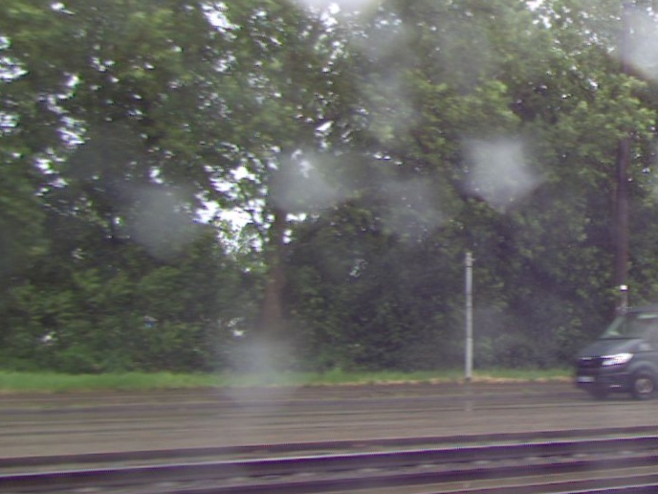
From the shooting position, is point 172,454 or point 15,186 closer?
point 172,454

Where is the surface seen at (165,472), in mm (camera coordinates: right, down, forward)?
(-1510, 2075, 9365)

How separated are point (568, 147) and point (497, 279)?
5.32 meters

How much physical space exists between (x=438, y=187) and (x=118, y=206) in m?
11.0

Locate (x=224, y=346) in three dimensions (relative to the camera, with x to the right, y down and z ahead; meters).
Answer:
(-2.87, 2.76, 28.02)

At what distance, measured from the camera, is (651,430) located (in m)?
11.3

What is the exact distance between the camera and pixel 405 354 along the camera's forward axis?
29.1 metres

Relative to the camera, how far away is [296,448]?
10.6 m

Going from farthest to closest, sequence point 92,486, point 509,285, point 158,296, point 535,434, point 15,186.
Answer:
point 509,285
point 158,296
point 15,186
point 535,434
point 92,486

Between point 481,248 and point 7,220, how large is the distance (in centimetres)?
1498

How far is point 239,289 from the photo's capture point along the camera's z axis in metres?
28.8

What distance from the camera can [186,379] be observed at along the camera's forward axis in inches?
946

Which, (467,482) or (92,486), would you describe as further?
(92,486)

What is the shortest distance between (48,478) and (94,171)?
1044 inches

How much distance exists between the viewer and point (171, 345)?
27.8 metres

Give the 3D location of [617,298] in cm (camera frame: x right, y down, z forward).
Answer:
(922, 155, 2930)

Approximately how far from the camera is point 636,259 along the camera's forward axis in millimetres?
30770

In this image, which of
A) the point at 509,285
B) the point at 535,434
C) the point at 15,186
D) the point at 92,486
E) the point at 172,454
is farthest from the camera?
the point at 509,285

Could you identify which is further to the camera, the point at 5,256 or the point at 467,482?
the point at 5,256

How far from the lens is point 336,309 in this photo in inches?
1265

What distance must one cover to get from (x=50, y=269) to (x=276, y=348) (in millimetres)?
7215

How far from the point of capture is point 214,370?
25.7 metres

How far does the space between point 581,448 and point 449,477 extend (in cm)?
271
